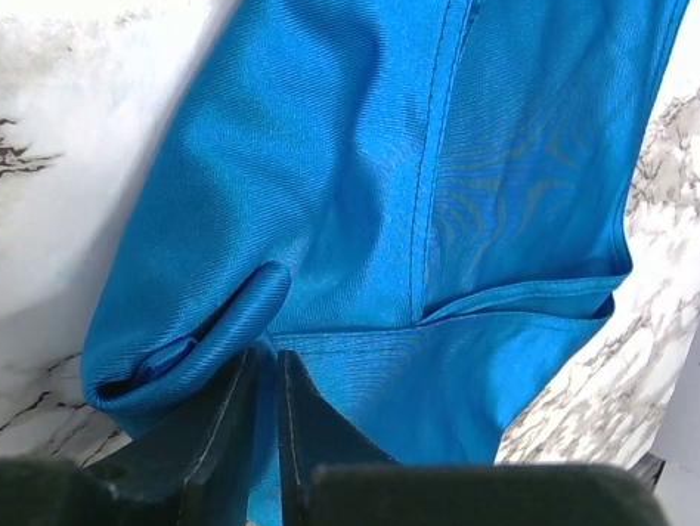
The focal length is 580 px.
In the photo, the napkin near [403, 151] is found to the right of the gripper.
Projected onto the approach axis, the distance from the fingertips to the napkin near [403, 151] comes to 5.9 centimetres.
